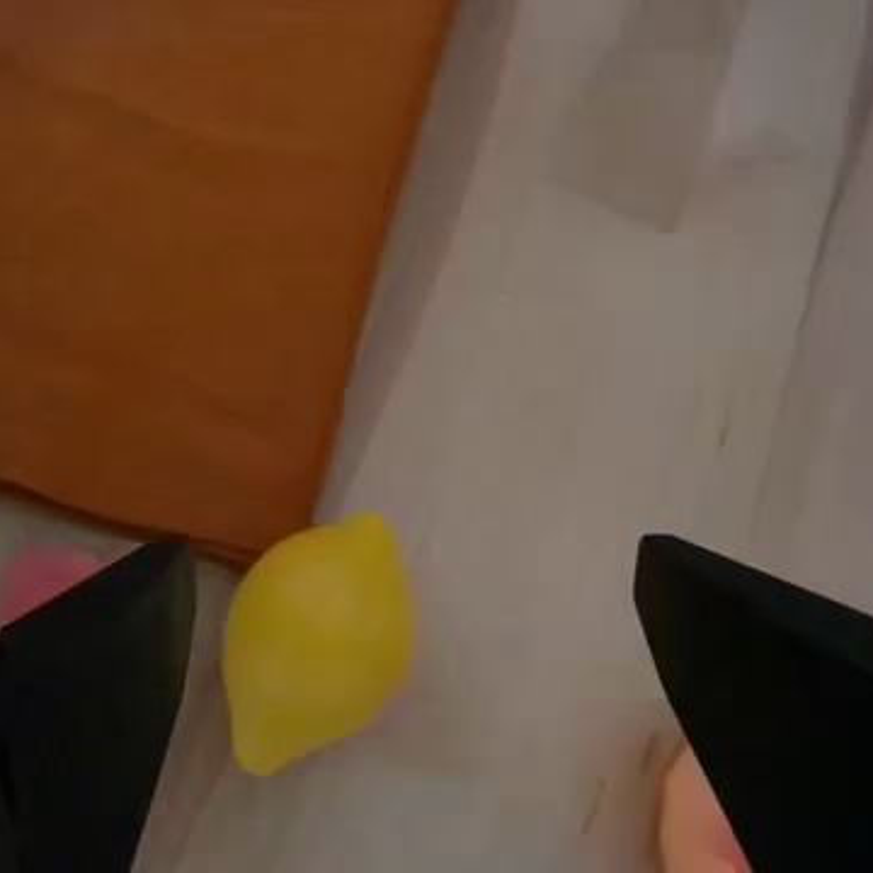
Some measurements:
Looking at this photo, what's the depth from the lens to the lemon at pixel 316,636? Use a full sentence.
The distance between the lens and the lemon at pixel 316,636 is 16.7 cm.
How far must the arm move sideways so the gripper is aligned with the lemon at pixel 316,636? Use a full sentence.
To be in line with the lemon at pixel 316,636, the fingertips should slide 1.7 cm left.
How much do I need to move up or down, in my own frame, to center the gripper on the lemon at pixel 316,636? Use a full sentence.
In gripper coordinates, the vertical delta from the gripper's pointing axis to the lemon at pixel 316,636 is 4.0 cm down.
